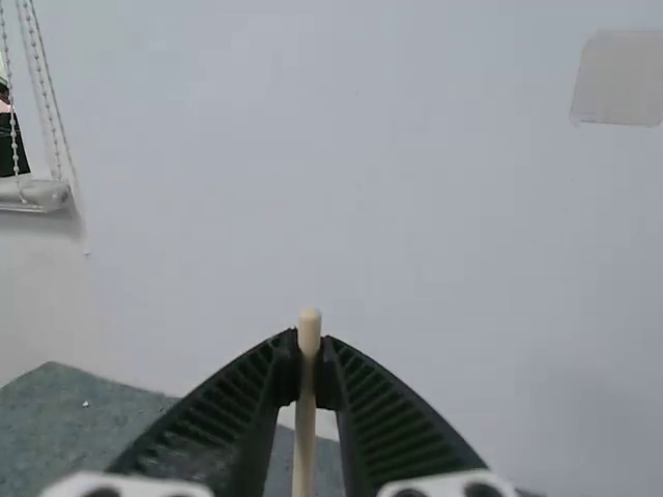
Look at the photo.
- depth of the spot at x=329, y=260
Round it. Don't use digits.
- Forty-three centimetres
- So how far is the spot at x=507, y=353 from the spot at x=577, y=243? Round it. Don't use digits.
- Twelve centimetres
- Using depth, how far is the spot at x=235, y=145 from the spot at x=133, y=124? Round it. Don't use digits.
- Eleven centimetres
